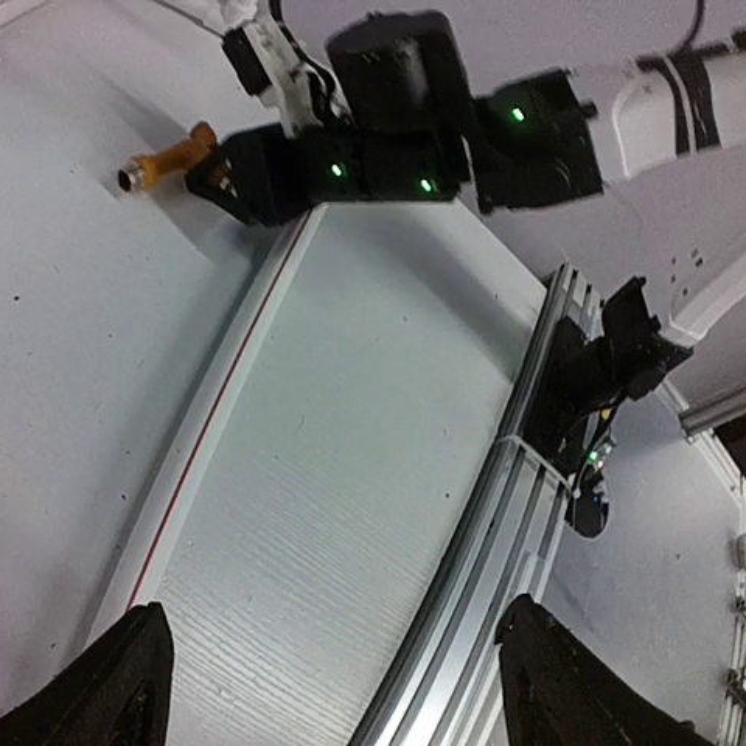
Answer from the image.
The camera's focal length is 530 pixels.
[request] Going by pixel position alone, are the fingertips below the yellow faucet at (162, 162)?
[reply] Yes.
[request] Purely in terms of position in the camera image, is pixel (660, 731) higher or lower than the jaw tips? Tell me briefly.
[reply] Pixel (660, 731) is lower in the camera image.
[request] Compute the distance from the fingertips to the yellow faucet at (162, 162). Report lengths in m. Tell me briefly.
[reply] 0.386 metres from the fingertips.
